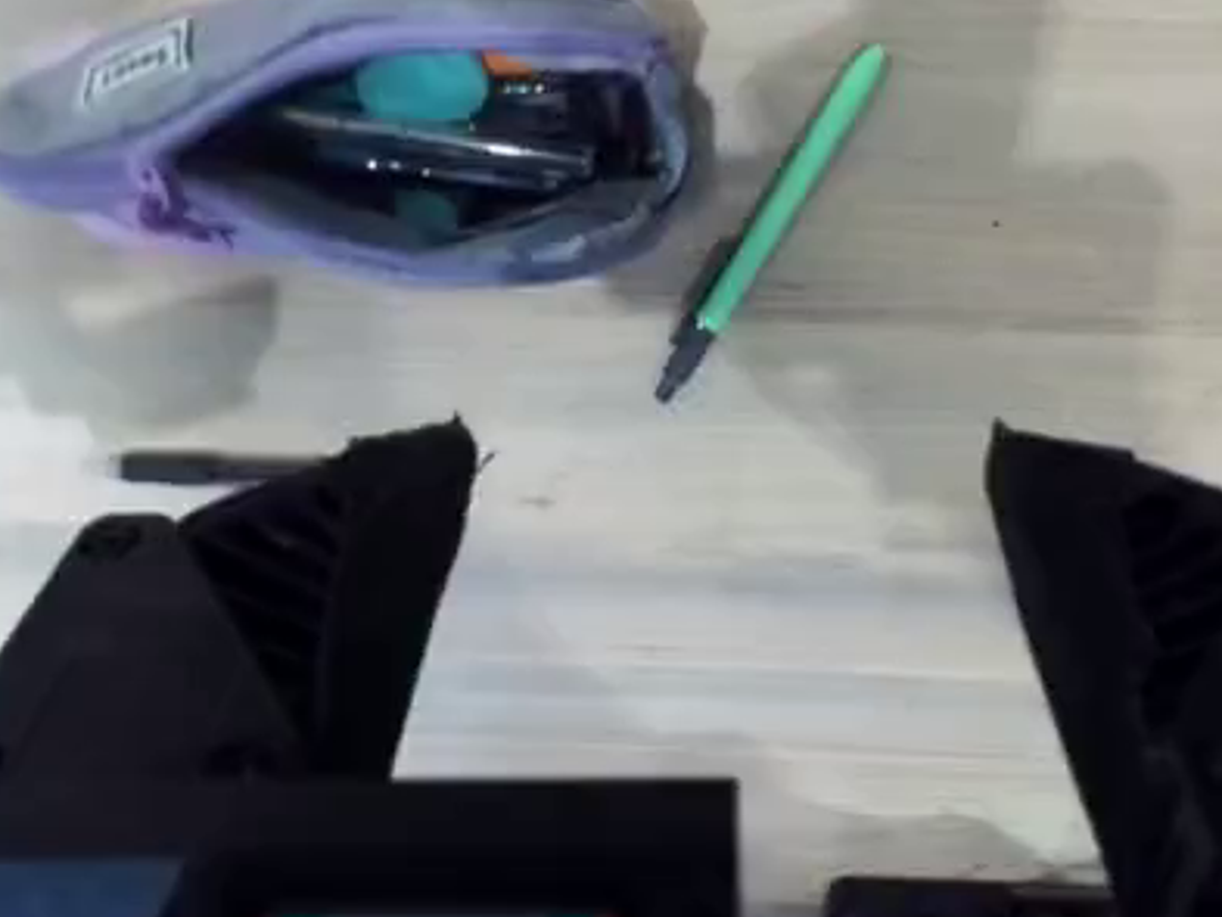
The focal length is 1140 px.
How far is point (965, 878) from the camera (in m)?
0.486
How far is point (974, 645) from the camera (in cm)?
45.1
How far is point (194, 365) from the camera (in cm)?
42.6
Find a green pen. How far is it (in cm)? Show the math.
Position in the image: (782, 212)
Edges: (660, 376), (879, 47)
Span in pixels = √((879 − 660)² + (376 − 47)²) = 395 px
Real span ≈ 13.8 cm
Depth = focal length × real span / span in pixels = 1140 × 13.8 / 395 = 39.8 cm
